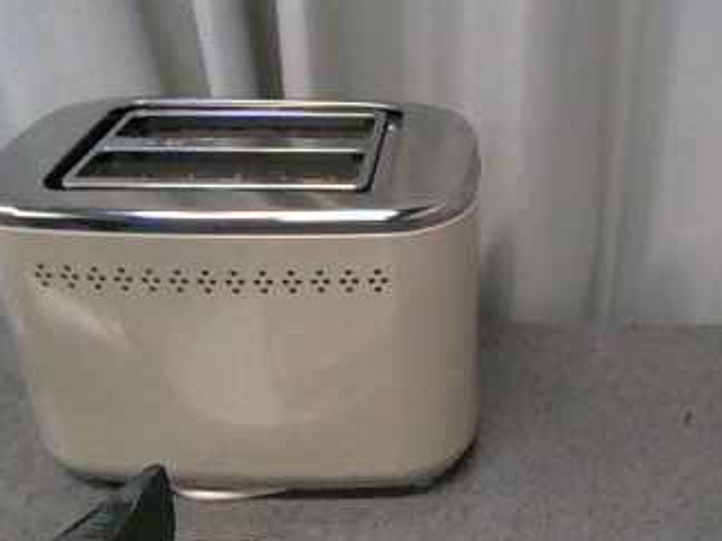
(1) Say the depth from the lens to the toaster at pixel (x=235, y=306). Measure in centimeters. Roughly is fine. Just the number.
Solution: 43
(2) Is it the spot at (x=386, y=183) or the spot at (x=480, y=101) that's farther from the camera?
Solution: spot at (x=480, y=101)
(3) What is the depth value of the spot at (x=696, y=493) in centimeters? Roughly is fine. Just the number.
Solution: 48
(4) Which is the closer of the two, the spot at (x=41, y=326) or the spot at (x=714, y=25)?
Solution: spot at (x=41, y=326)
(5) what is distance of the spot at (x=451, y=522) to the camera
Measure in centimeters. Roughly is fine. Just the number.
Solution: 48
